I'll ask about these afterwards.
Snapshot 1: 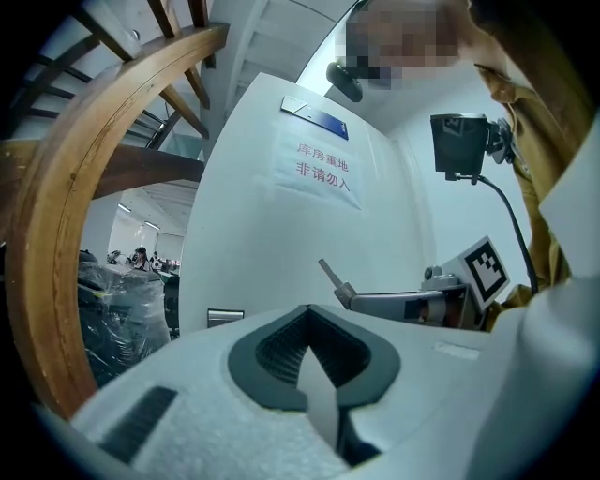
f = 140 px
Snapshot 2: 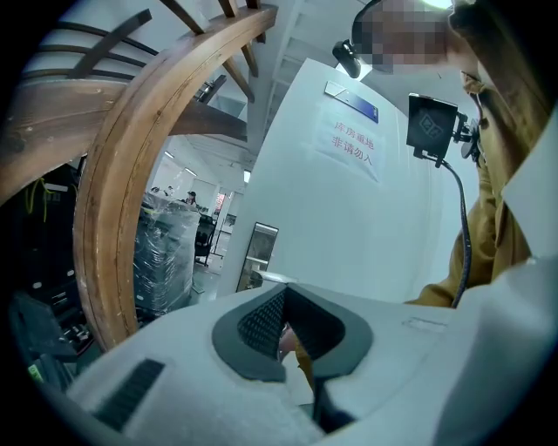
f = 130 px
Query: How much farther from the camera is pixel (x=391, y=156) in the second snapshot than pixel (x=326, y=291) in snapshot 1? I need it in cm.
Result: 10.0 cm
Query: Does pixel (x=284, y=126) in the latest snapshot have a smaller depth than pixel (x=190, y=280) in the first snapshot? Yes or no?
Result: no
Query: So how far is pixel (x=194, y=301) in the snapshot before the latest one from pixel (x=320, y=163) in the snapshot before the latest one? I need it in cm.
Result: 49.8 cm
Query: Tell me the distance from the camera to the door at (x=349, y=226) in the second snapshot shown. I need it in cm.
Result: 41.2 cm
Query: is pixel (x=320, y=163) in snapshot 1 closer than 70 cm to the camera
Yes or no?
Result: yes
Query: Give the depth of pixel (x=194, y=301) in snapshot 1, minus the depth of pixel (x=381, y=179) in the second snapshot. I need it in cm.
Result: -19.8 cm
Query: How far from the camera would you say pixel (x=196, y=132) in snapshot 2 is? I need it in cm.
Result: 63.3 cm
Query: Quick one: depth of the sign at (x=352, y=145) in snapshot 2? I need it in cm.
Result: 41.2 cm
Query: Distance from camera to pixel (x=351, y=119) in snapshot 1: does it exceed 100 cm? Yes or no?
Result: no
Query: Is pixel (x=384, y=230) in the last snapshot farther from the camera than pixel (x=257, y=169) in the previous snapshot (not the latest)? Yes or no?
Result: yes
